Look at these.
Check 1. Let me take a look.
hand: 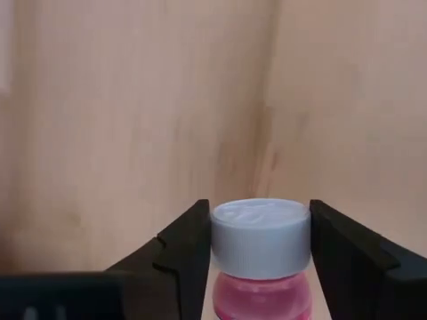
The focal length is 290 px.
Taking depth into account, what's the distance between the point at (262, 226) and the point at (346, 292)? About 3.0 centimetres
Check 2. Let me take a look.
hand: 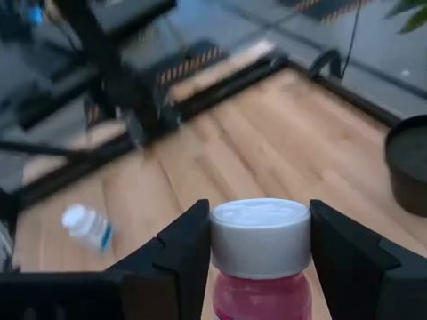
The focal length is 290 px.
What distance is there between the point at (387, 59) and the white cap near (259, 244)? About 229.6 centimetres
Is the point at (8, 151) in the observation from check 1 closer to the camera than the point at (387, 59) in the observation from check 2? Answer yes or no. Yes
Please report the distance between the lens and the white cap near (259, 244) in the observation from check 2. About 8.9 centimetres
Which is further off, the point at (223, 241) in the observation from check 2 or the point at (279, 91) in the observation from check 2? The point at (279, 91) in the observation from check 2
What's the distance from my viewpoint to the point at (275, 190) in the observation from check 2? About 48.5 centimetres
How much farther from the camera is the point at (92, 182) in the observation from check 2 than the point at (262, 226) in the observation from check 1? 57.5 centimetres
